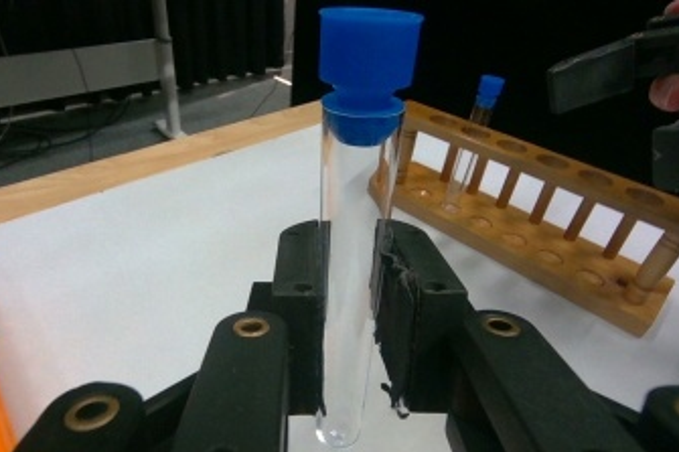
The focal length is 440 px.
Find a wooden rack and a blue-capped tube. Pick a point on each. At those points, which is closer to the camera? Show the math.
Wooden rack: at (617, 286), depth ≈ 31.8 cm
Blue-capped tube: at (369, 35), depth ≈ 5.9 cm
Compare the depths: 5.9 < 31.8
Closer: blue-capped tube
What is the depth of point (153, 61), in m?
1.679
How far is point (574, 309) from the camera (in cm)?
31.7
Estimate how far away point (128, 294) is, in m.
0.298
